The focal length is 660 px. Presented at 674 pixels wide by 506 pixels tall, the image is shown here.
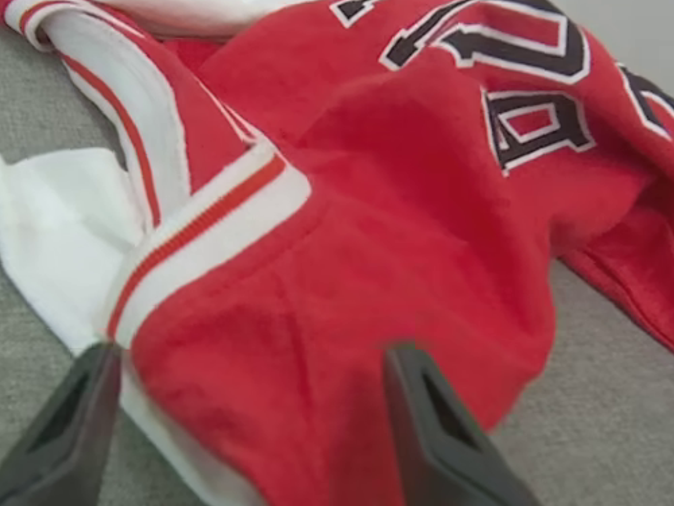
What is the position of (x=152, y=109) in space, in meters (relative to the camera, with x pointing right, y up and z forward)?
(-0.049, 0.038, 0.171)

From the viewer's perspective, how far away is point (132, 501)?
0.102 metres

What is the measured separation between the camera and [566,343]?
0.205 meters

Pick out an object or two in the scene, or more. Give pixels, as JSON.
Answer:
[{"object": "jersey", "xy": [351, 238]}]

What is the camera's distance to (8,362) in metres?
0.111

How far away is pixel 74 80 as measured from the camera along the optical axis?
0.191m

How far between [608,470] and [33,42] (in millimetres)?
207

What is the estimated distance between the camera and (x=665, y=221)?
244mm

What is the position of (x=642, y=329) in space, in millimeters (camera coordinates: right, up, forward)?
(104, -27, 236)

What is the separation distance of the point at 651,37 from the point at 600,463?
2.367 feet

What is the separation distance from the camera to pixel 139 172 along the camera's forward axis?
164mm

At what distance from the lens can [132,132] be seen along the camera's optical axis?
172 mm

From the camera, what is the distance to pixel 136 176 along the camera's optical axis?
0.164 metres

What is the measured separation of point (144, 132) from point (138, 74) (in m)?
0.018
